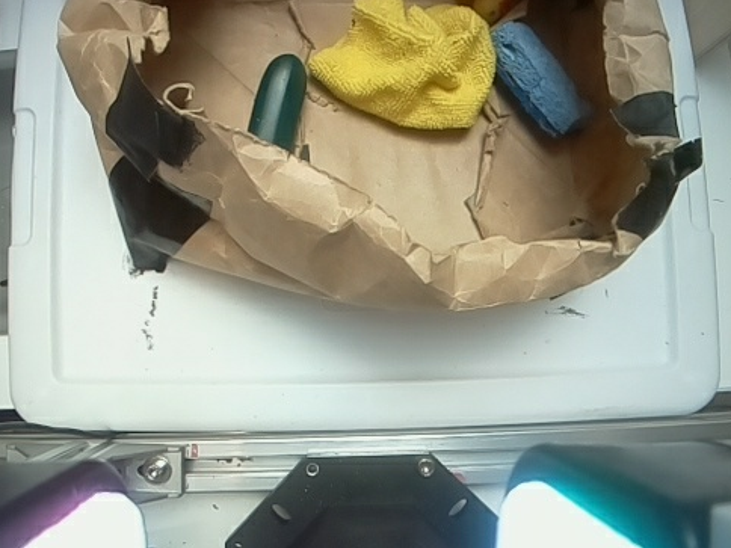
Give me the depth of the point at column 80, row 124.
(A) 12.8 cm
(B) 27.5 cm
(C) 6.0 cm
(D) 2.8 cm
B
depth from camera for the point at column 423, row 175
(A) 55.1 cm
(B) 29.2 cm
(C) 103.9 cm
B
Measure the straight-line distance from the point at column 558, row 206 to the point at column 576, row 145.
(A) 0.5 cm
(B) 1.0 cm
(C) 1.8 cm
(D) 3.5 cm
D
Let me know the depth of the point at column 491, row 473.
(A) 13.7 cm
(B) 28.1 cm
B
